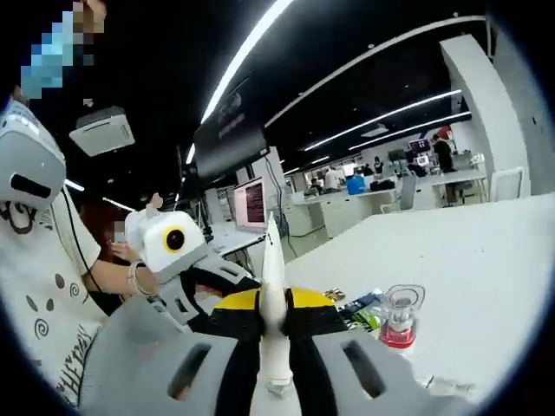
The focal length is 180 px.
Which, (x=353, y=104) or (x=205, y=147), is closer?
(x=205, y=147)

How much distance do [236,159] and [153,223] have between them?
24.21 inches

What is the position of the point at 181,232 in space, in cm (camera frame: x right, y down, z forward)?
(-9.5, 2.5, 16.9)

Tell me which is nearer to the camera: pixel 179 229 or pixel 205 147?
pixel 179 229

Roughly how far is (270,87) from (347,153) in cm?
379.0

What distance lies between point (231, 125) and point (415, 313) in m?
0.821

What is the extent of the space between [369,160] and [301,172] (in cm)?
244.4

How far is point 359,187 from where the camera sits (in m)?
2.653

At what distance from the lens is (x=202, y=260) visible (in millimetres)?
200

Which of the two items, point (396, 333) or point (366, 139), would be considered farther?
point (366, 139)

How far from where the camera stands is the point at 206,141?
35.25 inches

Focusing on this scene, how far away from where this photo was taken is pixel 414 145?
368.9 cm

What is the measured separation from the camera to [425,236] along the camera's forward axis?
1.674 ft

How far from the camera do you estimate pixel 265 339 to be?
82 mm

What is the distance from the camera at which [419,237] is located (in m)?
0.524

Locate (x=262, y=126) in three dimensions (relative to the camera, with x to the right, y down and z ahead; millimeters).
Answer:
(-45, -294, 614)

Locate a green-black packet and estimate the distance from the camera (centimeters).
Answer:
(360, 308), 31.6 centimeters

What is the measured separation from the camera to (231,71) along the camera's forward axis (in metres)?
1.671
